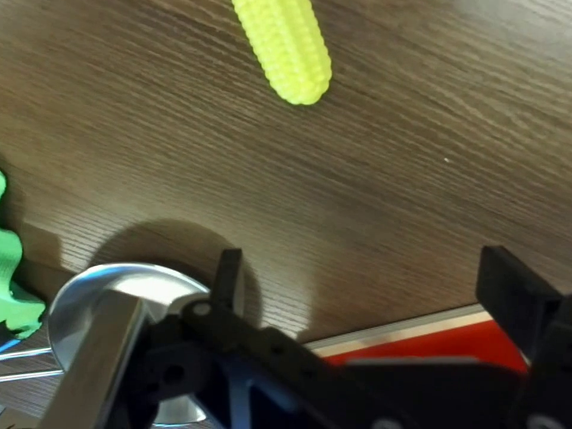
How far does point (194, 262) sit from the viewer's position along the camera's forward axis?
28.4 cm

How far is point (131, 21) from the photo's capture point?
0.225 m

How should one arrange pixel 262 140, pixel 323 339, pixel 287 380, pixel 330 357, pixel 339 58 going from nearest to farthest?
pixel 287 380, pixel 339 58, pixel 262 140, pixel 330 357, pixel 323 339

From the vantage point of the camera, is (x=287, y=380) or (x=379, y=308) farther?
(x=379, y=308)

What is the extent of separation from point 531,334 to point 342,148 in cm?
13.7

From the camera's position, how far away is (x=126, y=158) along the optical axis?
0.848 feet

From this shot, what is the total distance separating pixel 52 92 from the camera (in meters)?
0.247

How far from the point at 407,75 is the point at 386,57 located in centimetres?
1.4

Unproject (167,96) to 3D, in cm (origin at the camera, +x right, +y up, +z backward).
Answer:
(-6.4, 6.4, -23.9)

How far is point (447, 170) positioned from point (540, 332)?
125 mm

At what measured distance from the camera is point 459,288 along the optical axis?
267mm

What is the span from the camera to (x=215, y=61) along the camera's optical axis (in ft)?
0.746

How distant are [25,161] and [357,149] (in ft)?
0.657

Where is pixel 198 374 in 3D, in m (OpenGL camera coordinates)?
(-0.023, -0.042, -0.114)

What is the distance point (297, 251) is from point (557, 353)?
0.187 meters

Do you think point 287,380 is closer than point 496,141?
Yes

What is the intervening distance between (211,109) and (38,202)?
13.3cm

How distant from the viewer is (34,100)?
9.87 inches

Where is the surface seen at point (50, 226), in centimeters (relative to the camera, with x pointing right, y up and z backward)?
(-15.4, -0.8, -28.7)

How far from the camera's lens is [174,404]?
30.9 cm

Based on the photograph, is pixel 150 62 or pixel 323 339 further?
pixel 323 339

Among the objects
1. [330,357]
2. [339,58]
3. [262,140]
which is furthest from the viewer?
[330,357]

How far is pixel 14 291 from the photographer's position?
0.301 metres
